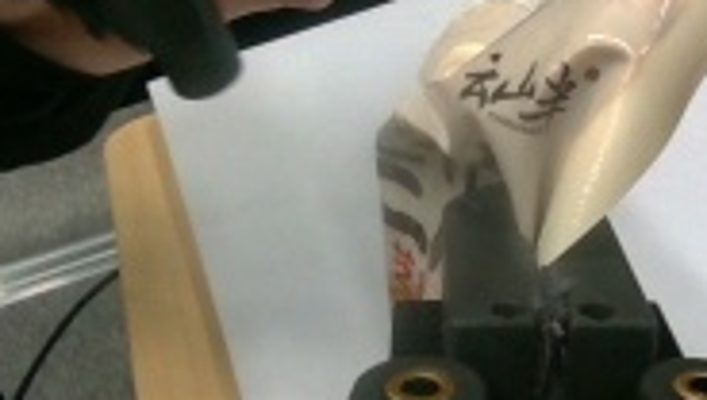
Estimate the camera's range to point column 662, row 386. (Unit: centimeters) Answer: It's roughly 7.1 centimeters from the lens.
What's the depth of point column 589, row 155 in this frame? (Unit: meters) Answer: Approximately 0.095 meters.
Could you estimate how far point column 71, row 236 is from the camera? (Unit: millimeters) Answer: Depth: 1577 millimeters.
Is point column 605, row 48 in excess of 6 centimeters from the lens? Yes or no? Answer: yes
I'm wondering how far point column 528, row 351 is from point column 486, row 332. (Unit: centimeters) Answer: About 0.5 centimeters apart.
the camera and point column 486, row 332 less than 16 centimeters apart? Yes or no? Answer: yes
